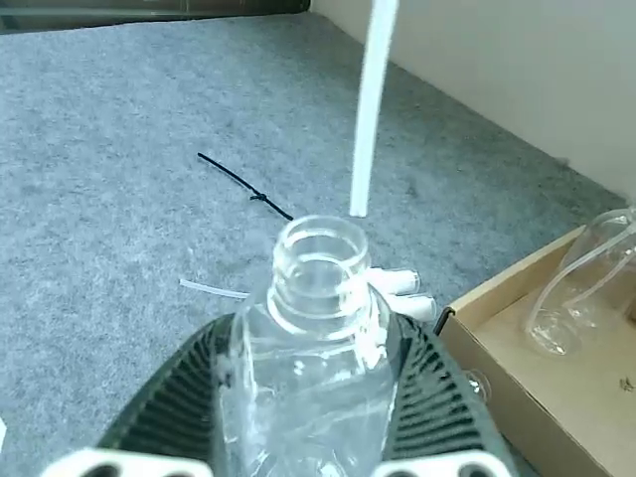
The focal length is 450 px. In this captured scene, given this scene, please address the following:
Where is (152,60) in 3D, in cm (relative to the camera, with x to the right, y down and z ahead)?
(-19.4, -19.7, 49.4)

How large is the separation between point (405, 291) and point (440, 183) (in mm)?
150

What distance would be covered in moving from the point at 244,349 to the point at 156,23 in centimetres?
58.7

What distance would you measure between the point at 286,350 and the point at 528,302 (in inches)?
9.37

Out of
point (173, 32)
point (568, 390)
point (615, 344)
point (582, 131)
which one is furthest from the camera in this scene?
point (173, 32)

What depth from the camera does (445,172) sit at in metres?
0.413

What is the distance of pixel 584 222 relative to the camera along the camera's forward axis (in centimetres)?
38.8

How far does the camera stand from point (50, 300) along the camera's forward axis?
250mm

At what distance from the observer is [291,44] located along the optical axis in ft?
1.932

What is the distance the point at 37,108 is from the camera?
39.0 cm

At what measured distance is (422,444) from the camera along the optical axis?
8.2cm

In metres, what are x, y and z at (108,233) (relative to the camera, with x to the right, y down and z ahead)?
(-0.144, -0.004, 0.294)

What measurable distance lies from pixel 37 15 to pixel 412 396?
628 mm

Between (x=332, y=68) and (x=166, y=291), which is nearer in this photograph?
(x=166, y=291)

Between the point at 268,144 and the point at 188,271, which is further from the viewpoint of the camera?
the point at 268,144

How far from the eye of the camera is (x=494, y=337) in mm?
275

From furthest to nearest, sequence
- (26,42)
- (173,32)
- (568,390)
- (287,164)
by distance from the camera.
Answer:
(173,32) → (26,42) → (287,164) → (568,390)

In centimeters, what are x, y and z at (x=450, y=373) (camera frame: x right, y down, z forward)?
(2.6, 2.9, 9.6)

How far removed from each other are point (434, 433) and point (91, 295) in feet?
0.762

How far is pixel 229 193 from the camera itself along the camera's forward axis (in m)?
0.343

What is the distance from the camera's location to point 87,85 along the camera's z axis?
1.417 feet

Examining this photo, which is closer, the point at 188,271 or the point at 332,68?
the point at 188,271

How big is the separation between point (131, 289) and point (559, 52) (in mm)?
436
